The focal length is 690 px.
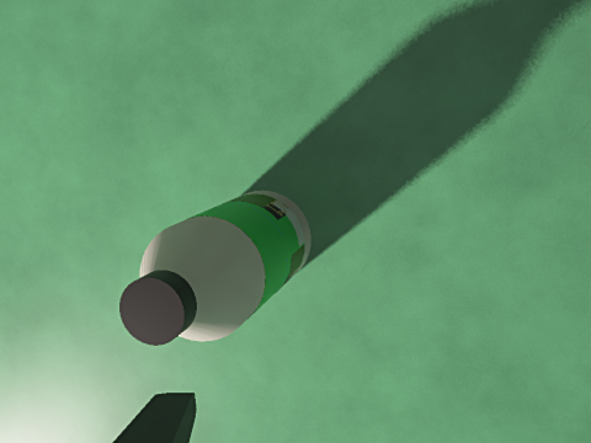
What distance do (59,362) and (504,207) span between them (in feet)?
1.065

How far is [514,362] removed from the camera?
411mm

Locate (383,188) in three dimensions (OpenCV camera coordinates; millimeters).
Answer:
(53, -20, 414)

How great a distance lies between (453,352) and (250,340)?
13.1cm

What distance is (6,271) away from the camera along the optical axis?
49.8cm

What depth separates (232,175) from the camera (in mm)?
439

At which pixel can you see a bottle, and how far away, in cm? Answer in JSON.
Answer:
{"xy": [216, 268], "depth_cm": 31.8}

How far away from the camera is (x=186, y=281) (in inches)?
11.97

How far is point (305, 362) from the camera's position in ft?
1.472

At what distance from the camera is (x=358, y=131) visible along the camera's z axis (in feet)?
1.349

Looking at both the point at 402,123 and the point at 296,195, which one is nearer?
the point at 402,123

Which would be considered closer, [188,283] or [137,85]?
[188,283]

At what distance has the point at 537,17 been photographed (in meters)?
0.373

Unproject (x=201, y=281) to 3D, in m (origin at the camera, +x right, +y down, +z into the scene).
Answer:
(-0.042, 0.027, 0.312)

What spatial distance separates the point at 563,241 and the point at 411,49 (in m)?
0.140

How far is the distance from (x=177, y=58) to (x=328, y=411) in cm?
24.4

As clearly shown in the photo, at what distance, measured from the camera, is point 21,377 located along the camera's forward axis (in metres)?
0.512

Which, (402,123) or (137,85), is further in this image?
(137,85)
